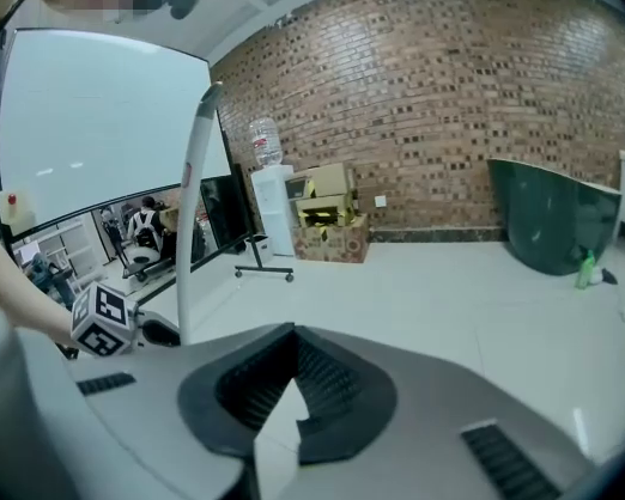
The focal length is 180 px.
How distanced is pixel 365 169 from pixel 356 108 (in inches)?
20.66

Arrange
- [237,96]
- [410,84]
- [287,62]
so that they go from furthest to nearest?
[237,96]
[287,62]
[410,84]

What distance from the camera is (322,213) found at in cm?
133.5

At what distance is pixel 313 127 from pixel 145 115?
132.5 cm

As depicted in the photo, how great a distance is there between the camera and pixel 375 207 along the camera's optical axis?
1.56 meters

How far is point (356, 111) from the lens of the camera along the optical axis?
1.24 metres

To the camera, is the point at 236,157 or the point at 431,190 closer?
the point at 431,190

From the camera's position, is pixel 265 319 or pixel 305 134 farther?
pixel 305 134

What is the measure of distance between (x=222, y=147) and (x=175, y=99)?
0.41 m

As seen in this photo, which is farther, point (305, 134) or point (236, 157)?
point (236, 157)

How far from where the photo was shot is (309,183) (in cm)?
135.1

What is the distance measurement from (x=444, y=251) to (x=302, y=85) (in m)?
1.89

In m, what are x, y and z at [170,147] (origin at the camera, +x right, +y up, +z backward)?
(-0.700, 0.499, -0.655)

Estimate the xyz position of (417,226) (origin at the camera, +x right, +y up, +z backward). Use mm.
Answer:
(916, 187, -1476)

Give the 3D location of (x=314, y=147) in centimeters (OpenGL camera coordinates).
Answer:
(3.0, 94.3, -152.0)

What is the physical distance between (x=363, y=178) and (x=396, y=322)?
46.03 inches

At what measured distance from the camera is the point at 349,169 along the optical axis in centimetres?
132.0

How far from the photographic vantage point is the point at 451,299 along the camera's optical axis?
2.843ft

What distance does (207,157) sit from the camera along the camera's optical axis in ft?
2.89

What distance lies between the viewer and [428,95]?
97.4 centimetres

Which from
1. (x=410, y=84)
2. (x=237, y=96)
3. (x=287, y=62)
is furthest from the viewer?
(x=237, y=96)

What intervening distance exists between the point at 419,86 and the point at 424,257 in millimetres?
1315

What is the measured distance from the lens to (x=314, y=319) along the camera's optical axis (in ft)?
3.12
